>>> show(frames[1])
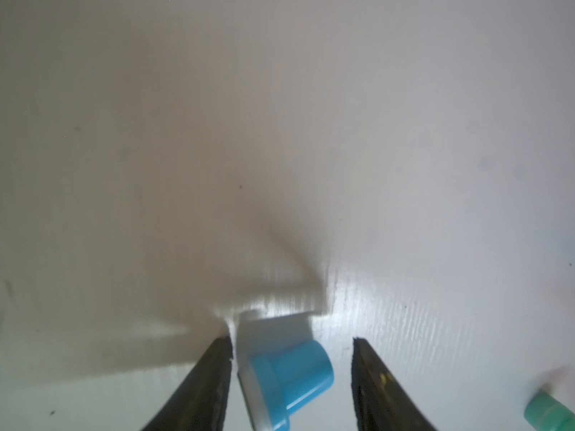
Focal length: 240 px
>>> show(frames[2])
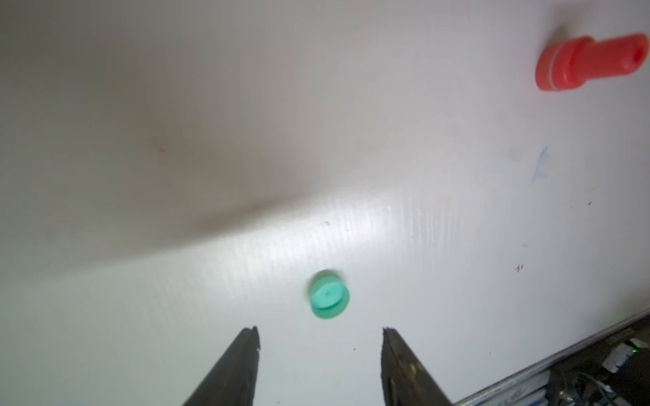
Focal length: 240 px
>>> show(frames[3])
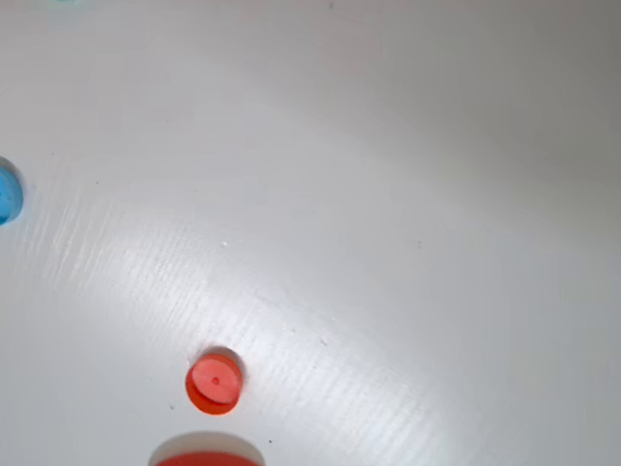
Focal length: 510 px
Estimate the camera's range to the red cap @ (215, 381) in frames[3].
approx. 22.7 cm
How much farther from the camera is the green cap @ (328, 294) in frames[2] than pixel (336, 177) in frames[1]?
6.7 cm
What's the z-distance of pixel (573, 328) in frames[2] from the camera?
approx. 27.4 cm
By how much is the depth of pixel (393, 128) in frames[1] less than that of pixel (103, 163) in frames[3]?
12.4 cm
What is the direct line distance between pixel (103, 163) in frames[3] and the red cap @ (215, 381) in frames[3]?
approx. 10.4 cm
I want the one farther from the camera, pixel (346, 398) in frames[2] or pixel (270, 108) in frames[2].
pixel (346, 398) in frames[2]
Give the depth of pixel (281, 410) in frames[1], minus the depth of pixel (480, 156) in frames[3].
-12.6 cm
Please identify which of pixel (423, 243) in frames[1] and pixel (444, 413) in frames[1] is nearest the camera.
pixel (423, 243) in frames[1]
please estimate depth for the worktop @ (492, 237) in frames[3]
approx. 21.1 cm
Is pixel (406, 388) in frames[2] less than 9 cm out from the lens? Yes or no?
yes
